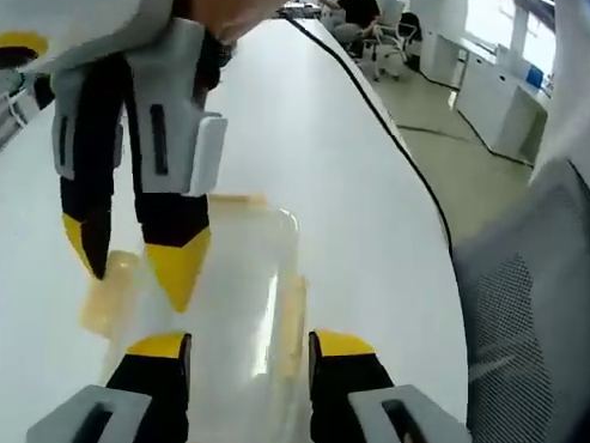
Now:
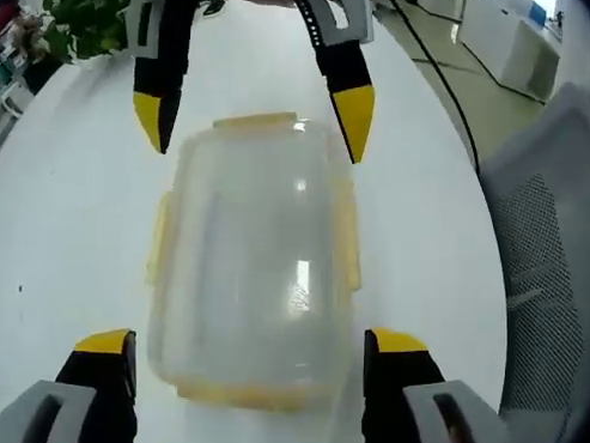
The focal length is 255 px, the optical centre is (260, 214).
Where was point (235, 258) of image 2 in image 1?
[191, 322]
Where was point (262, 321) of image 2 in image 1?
[210, 384]
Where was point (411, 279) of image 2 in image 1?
hidden
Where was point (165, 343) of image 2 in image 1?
hidden
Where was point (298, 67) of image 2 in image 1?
[282, 137]
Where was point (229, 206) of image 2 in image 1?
hidden
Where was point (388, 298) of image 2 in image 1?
hidden
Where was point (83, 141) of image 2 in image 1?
hidden
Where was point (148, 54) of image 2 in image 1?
moved
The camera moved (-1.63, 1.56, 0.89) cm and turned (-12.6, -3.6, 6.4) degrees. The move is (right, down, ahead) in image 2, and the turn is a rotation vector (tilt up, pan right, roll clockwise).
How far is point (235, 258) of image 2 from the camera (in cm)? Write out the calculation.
Same point in image 1: (191, 322)
Lens distortion: too large to triangulate
Depth by eye ≈ 20.8 cm
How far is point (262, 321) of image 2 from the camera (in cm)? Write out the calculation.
Same point in image 1: (210, 384)
Lens distortion: too large to triangulate
Depth by eye ≈ 18.1 cm
